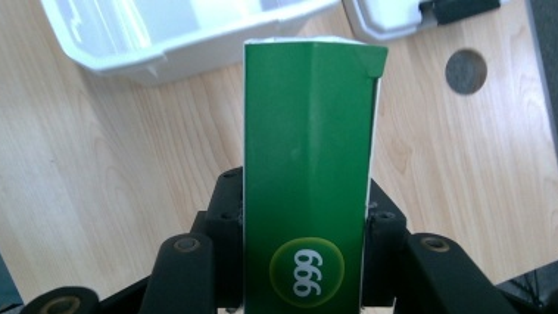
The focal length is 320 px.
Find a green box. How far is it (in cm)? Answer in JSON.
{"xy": [311, 77], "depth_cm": 6.6}
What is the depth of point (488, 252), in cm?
37.3
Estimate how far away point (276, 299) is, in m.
0.08
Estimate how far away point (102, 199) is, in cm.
31.3
